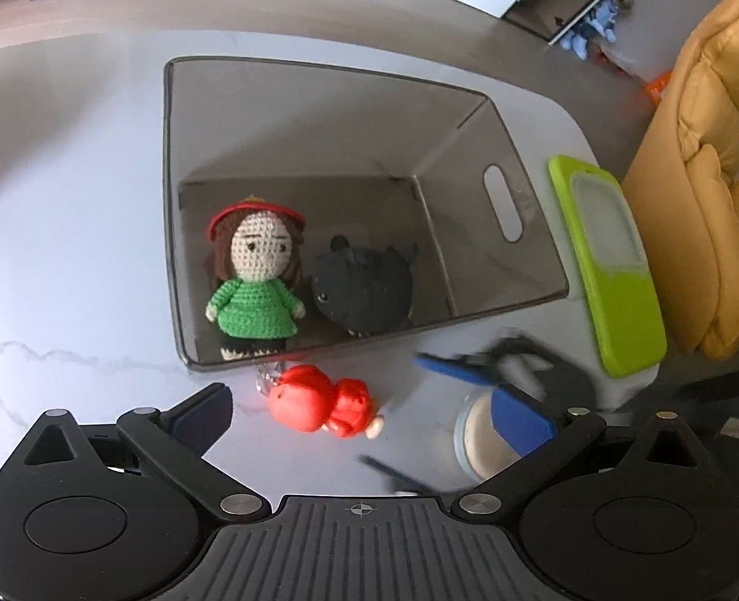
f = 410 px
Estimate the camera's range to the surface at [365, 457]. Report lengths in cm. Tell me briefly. The estimated depth of the surface at [365, 457] from the camera is 33.6 cm.
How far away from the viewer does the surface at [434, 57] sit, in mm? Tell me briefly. The camera is separated from the surface at [434, 57] by 1238 mm.
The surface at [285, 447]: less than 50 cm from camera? Yes.
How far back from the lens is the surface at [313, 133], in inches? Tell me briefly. The surface at [313, 133] lies at roughly 13.3 in from the camera.
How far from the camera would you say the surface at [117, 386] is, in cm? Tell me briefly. The distance between the lens and the surface at [117, 386] is 26.6 cm.
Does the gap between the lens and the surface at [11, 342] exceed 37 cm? No.
